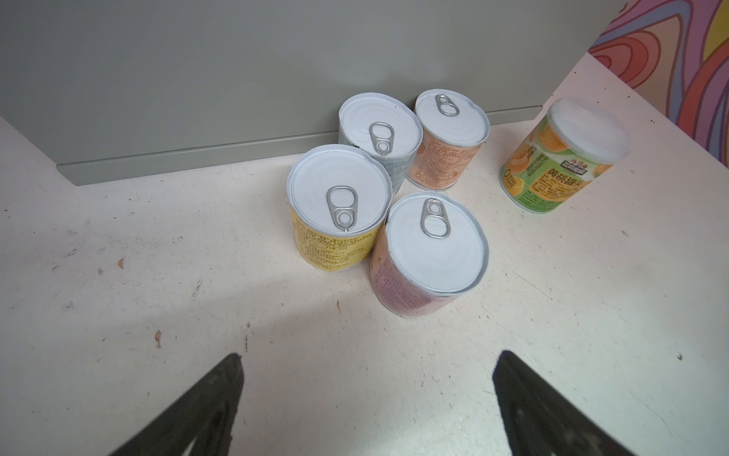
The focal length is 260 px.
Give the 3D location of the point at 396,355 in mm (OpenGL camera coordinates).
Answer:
(22, -93, -193)

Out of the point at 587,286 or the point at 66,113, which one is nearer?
the point at 66,113

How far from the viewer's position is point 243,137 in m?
0.233

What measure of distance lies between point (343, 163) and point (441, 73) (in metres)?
0.148

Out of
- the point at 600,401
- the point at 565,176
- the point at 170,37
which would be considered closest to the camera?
the point at 170,37

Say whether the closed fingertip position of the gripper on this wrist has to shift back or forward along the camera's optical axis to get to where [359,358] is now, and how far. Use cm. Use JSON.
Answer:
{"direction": "forward", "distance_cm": 9.4}

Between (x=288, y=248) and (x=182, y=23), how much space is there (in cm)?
15.4

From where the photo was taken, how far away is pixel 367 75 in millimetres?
227

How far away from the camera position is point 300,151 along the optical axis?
0.269 meters

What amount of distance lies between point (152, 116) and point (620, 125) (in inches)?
15.85

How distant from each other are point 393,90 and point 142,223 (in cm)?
24.5

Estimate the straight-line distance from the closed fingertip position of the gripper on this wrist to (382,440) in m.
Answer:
0.110

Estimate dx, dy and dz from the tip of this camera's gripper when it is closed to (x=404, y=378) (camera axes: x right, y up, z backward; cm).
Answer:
(2.8, -5.5, -9.2)

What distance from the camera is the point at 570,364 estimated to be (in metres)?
0.213

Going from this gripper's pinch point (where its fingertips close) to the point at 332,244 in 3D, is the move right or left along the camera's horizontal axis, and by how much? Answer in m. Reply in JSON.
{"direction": "left", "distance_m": 0.023}

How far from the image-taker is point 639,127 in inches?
16.74

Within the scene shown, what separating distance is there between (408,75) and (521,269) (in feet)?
0.679

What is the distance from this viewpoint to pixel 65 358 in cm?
15.9

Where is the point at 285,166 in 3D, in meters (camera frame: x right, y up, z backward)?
(-0.083, 0.055, -0.259)

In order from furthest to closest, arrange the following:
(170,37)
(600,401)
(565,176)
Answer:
(565,176) > (600,401) > (170,37)

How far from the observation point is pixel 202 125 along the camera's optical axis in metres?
0.210

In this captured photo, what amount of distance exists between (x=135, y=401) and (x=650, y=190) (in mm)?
579

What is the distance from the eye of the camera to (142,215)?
8.25 inches

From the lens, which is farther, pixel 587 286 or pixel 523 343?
pixel 587 286

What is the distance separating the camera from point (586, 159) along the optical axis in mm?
226

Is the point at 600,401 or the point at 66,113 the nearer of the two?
the point at 66,113

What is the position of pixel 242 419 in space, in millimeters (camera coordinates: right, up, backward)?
(-78, -114, -160)
